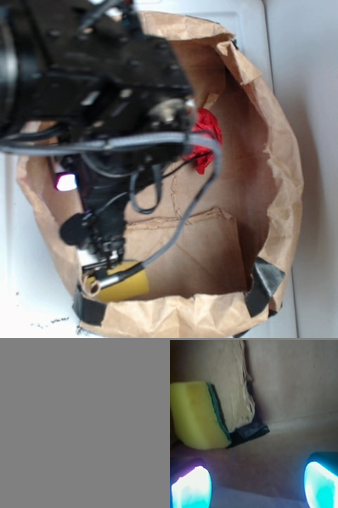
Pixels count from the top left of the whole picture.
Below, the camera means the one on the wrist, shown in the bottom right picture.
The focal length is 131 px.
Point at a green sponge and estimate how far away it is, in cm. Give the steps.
Location: (199, 414)
Endpoints: (192, 382), (205, 449)
Span in pixels = √((205 − 192)² + (449 − 382)²) = 68 px
Actual span ≈ 5.9 cm
Distance from the camera = focal length × actual span ÷ span in pixels = 131 × 5.9 ÷ 68 = 11.4 cm
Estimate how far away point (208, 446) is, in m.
0.114
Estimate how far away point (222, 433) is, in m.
0.121
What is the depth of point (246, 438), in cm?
12.9
